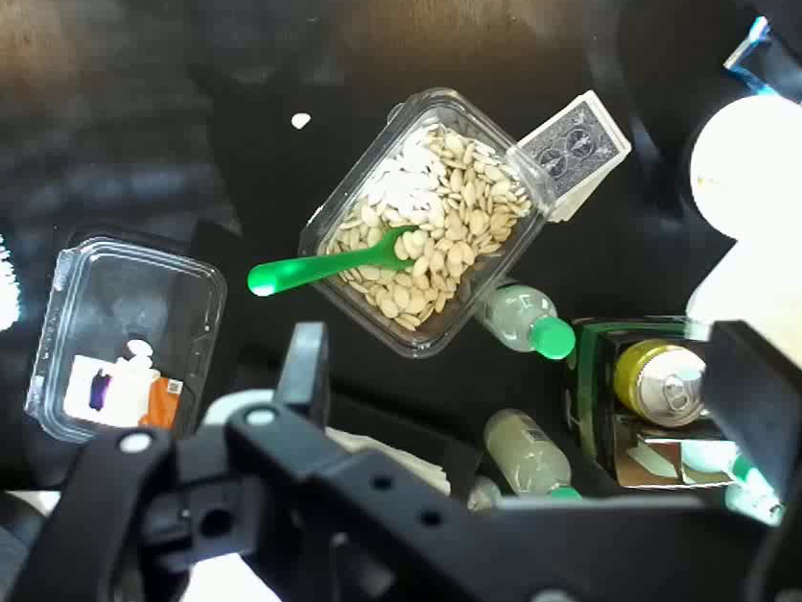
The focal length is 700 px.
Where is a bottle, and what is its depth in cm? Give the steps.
Position in the image: (517, 314)
Edge pixels: (511, 348), (548, 299)
Span in the image = sqrt((548 - 511)**2 + (348 - 299)**2) = 61 px
Real span ~ 4.9 cm
Depth = focal length * real span / span in the image = 700 * 4.9 / 61 = 56.2 cm
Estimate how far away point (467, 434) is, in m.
0.625
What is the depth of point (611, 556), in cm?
8.7
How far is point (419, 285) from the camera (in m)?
0.602
